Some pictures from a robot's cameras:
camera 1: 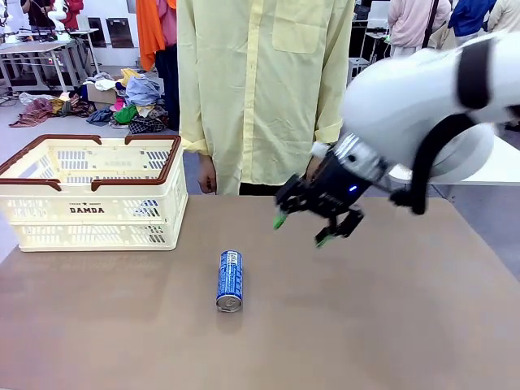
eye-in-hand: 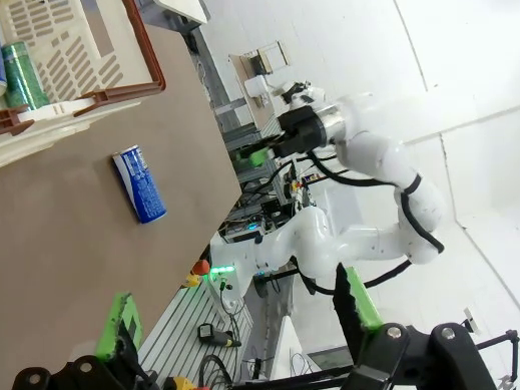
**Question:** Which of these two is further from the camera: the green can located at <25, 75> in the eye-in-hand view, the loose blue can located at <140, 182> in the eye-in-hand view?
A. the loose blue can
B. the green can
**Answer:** A. the loose blue can

